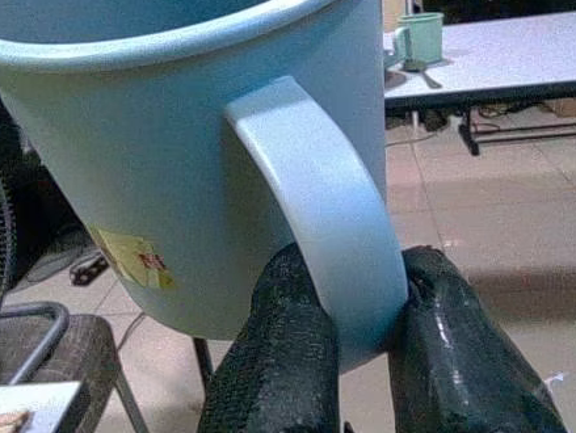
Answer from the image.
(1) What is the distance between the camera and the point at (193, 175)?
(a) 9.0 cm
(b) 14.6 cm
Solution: a
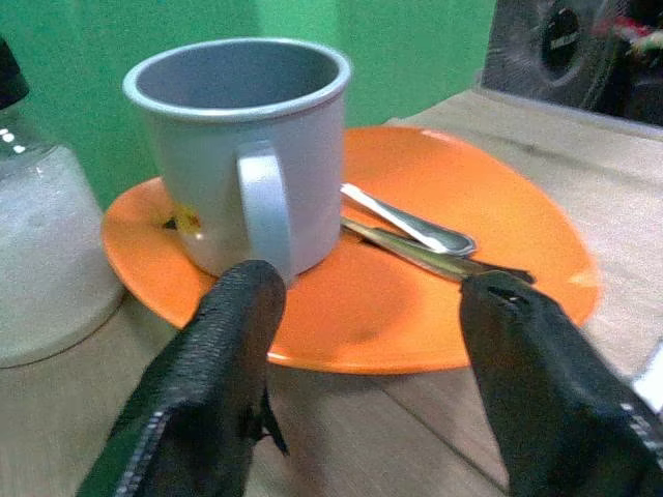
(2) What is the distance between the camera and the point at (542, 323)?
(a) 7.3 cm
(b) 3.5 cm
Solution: a
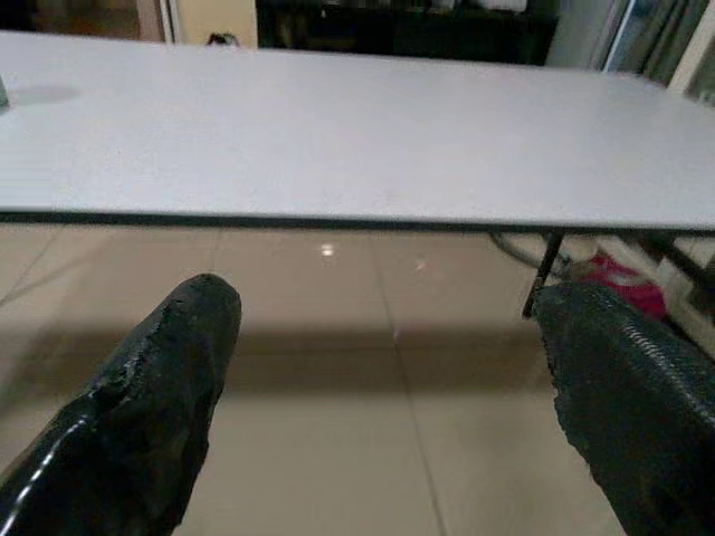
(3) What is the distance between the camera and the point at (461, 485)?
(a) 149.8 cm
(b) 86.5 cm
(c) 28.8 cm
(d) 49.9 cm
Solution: b
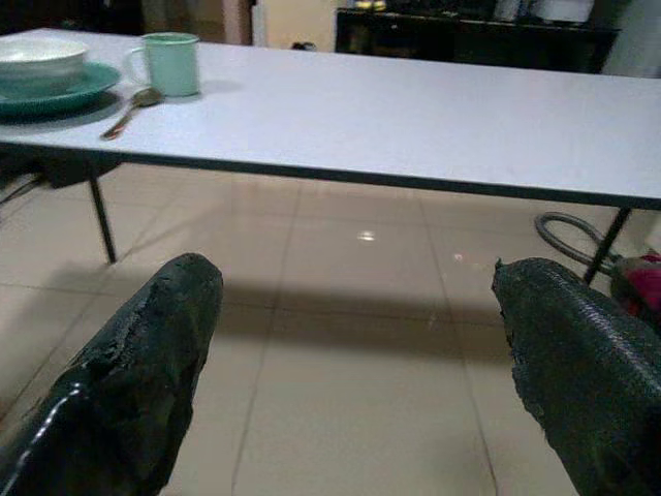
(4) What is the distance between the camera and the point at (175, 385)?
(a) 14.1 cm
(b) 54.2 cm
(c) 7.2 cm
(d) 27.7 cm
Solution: c
